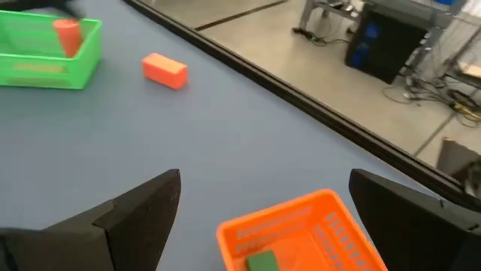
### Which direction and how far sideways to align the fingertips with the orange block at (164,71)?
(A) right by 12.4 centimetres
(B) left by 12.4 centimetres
(B) left by 12.4 centimetres

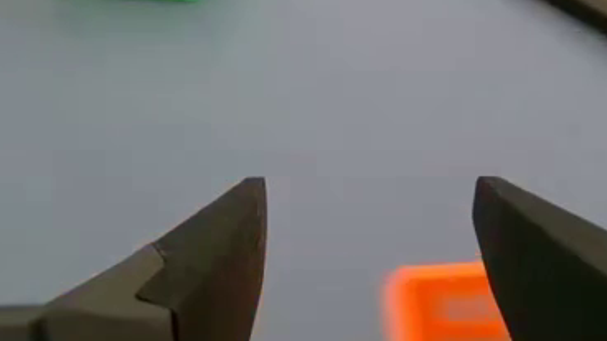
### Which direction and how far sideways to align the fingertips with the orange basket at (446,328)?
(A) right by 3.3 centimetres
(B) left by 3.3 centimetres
(A) right by 3.3 centimetres

